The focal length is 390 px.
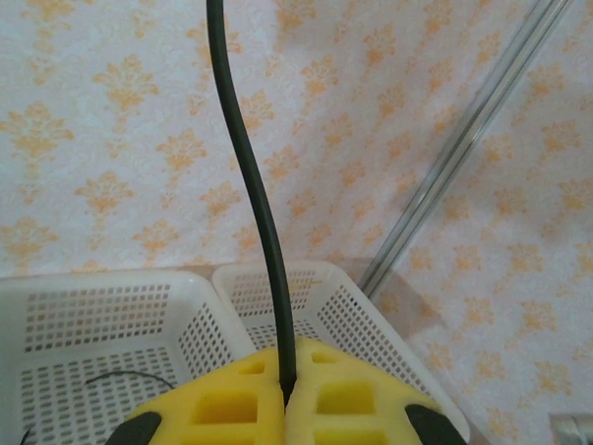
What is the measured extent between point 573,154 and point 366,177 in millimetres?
308

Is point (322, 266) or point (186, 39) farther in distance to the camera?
point (322, 266)

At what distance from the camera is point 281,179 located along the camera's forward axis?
1.794 feet

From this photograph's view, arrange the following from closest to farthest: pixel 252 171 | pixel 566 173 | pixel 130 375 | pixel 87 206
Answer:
pixel 252 171, pixel 87 206, pixel 130 375, pixel 566 173

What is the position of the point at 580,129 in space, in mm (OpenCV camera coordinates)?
(422, -138, 577)

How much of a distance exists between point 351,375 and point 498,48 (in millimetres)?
697

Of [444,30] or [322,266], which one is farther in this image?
[322,266]

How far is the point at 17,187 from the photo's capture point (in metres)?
0.364

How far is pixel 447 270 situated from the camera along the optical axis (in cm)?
73.3

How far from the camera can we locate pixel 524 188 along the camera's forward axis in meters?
0.635

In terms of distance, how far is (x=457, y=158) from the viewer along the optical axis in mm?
700

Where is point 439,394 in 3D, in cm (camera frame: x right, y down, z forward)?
(20.1, 24.3, 54.9)

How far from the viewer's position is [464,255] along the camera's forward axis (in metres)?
0.710

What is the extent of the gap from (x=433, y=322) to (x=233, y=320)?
0.437 metres

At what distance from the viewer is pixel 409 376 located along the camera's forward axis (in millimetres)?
581

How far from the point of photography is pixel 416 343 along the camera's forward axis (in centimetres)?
78.4

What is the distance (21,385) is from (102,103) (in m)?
0.325
